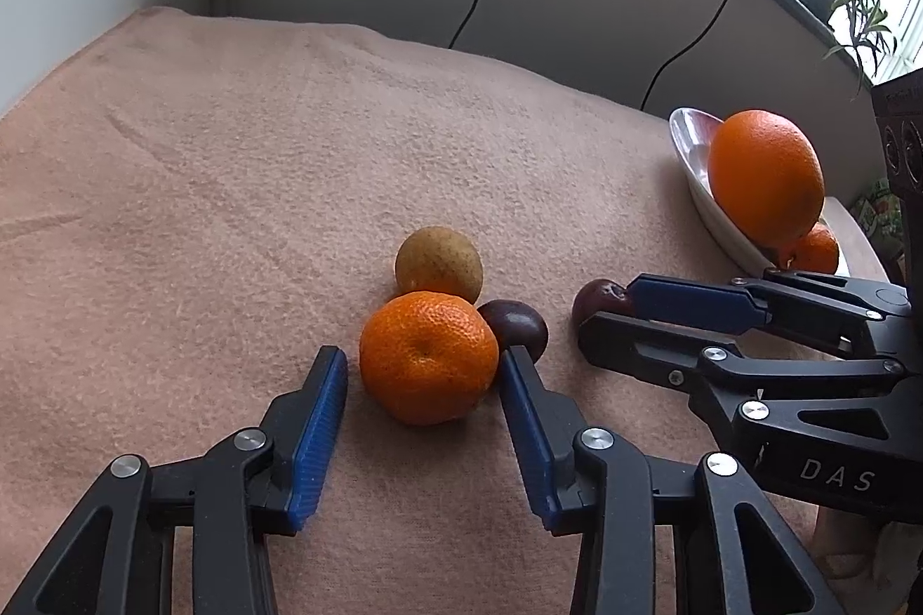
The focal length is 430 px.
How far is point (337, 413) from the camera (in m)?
0.102
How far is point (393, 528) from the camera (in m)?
0.093
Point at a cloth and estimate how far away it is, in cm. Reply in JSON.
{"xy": [199, 202], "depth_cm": 14.7}
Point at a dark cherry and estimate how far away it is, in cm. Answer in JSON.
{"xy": [601, 294], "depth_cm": 14.3}
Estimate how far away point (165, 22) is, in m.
0.232
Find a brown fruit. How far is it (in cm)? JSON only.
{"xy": [437, 259], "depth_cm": 13.2}
